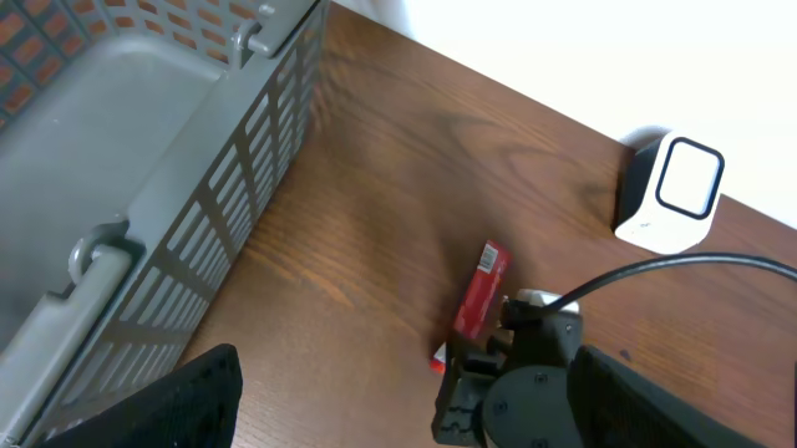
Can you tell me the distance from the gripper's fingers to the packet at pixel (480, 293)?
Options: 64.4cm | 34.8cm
34.8cm
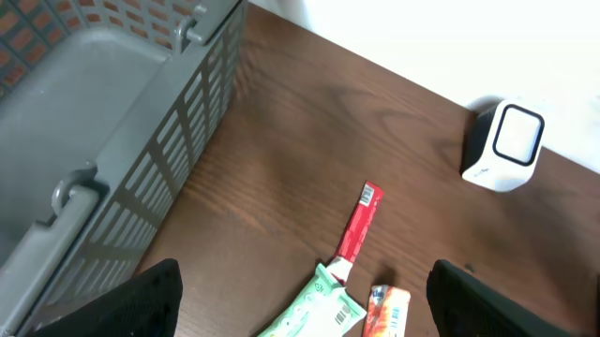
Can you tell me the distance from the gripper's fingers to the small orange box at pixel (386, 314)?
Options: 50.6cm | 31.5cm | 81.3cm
31.5cm
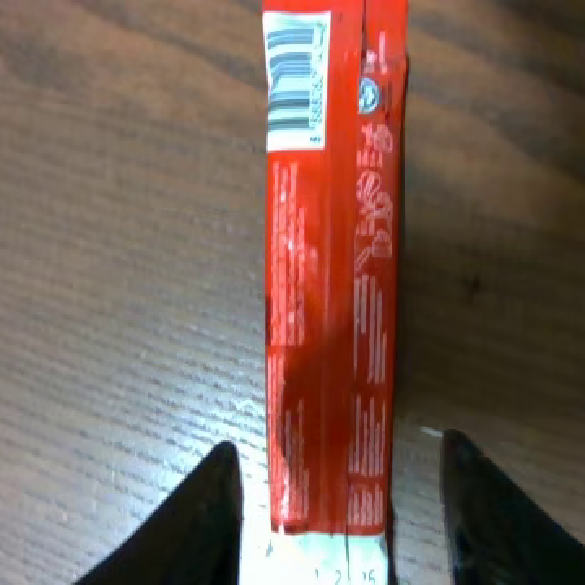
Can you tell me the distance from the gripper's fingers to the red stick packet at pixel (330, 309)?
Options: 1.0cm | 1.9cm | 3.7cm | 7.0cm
3.7cm
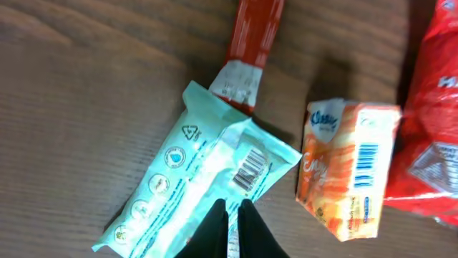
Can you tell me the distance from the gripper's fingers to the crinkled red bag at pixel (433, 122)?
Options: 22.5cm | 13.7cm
13.7cm
